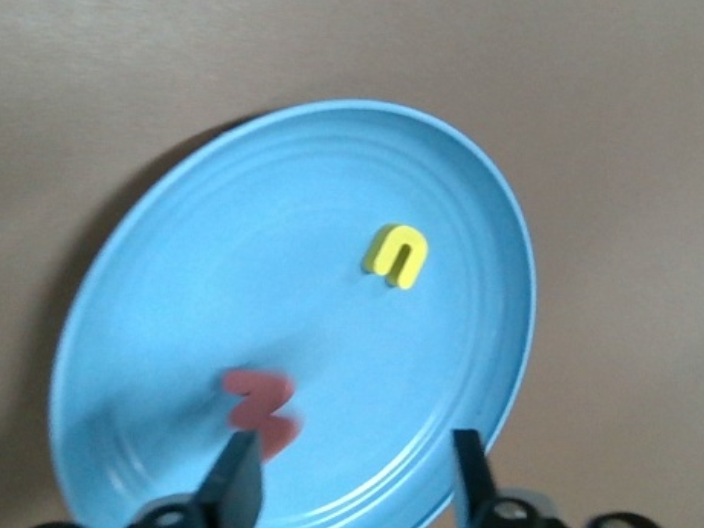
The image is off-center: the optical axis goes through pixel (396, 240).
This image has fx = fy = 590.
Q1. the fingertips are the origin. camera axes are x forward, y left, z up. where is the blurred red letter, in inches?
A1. 2.1, 1.6, -0.1

